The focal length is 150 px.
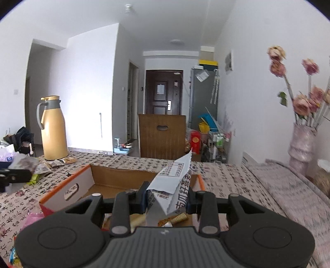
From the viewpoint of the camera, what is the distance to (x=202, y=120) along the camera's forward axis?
288.0 cm

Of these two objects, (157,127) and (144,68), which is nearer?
(157,127)

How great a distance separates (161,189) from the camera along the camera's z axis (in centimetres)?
10.6

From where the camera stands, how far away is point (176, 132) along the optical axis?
1249 millimetres

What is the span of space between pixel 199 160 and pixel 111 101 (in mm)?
1903

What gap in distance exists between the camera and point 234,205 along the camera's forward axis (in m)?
0.075

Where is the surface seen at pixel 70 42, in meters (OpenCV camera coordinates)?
(-2.137, -2.395, 2.323)

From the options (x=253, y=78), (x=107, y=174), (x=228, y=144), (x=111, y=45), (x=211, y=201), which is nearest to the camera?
(x=211, y=201)

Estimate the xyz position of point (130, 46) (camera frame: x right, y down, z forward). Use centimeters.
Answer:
(-84.0, -243.4, 298.8)

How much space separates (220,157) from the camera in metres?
2.074

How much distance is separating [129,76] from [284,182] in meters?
3.673

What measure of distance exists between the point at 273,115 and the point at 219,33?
251.1 cm

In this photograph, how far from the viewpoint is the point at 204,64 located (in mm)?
2819

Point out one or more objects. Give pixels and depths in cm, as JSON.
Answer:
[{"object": "box", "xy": [68, 188], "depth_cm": 32.0}]

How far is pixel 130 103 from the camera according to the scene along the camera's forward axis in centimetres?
375.7

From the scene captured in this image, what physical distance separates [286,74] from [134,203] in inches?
42.96

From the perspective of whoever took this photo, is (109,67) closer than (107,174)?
No

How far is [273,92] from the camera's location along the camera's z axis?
2.841ft
